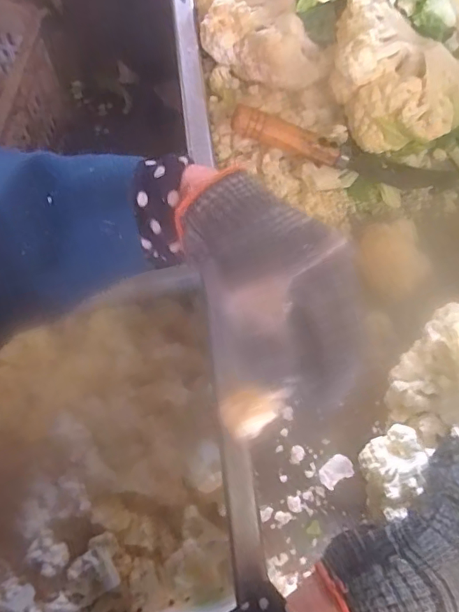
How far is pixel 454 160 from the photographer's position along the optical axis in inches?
18.34

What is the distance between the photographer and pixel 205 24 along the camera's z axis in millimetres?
412

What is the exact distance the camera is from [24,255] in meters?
0.285

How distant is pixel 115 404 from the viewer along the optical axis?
570 millimetres

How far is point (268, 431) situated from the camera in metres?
0.402

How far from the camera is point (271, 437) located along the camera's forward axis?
40.1 cm

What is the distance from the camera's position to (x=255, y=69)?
42.1 cm

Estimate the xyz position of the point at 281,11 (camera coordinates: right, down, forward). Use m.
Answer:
(0.044, -0.251, 0.412)

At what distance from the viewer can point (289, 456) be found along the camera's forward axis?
39.8cm

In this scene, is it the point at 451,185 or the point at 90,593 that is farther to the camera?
the point at 90,593

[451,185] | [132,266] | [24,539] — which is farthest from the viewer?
[24,539]

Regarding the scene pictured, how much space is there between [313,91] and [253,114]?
8.3 cm

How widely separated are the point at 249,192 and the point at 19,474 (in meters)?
0.438

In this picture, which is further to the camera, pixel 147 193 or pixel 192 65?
pixel 192 65

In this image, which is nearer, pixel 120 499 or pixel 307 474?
pixel 307 474

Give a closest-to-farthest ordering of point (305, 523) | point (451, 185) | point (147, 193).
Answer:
point (147, 193) → point (305, 523) → point (451, 185)

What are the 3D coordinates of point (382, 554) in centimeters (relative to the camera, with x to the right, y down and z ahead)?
(8.3, 13.5, 27.7)

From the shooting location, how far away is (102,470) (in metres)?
0.522

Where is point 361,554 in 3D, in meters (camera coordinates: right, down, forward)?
(0.074, 0.139, 0.286)

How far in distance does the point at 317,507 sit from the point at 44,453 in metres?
0.310

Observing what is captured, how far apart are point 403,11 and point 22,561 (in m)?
0.625

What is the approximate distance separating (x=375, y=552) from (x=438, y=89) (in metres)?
0.357

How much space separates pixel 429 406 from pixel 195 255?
179mm
